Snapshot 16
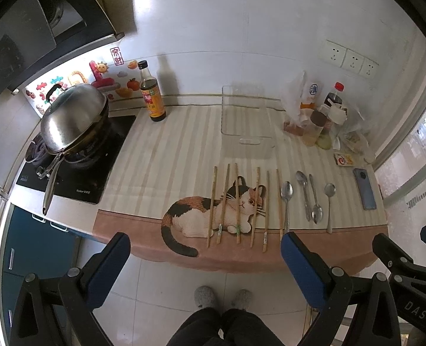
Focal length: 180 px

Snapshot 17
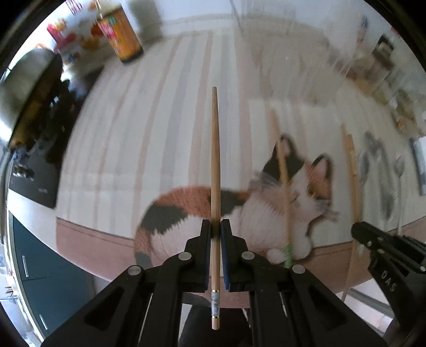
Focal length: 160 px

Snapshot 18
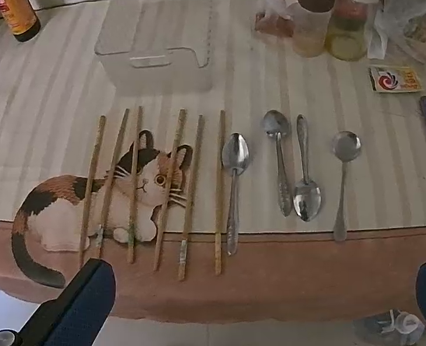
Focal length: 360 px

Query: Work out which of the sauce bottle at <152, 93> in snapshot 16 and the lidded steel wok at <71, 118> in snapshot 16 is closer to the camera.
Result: The lidded steel wok.
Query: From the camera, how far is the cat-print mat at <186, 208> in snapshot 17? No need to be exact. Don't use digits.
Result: Twenty centimetres.
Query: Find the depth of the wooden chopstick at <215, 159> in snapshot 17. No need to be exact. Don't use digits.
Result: Fourteen centimetres.
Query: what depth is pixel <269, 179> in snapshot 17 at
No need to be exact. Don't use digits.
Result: Twenty centimetres.
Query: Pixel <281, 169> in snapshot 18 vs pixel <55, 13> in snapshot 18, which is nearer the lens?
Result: Pixel <281, 169> in snapshot 18.
